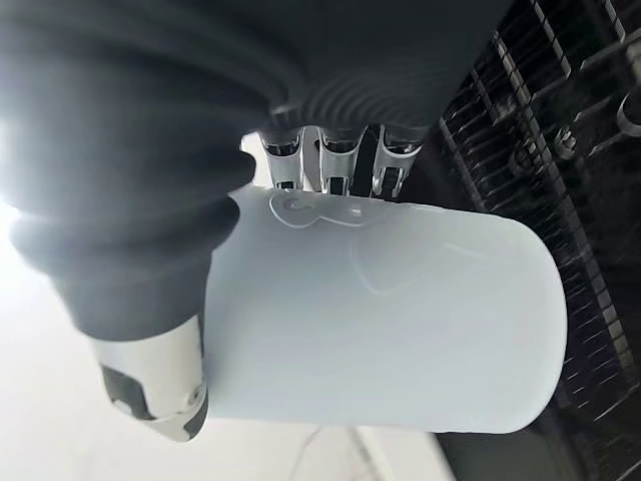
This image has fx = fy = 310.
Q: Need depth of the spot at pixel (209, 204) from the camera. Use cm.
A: 6.6 cm
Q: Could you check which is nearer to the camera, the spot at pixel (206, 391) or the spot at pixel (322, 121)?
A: the spot at pixel (322, 121)
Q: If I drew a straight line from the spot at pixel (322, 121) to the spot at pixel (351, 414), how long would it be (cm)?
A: 9.8 cm
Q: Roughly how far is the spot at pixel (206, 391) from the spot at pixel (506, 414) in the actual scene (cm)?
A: 10.8 cm
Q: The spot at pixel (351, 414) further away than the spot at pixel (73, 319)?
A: yep
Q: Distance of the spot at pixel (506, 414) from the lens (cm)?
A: 11.6 cm
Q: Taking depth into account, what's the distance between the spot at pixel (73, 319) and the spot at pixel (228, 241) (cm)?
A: 5.2 cm
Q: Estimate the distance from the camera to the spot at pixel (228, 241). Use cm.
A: 11.1 cm
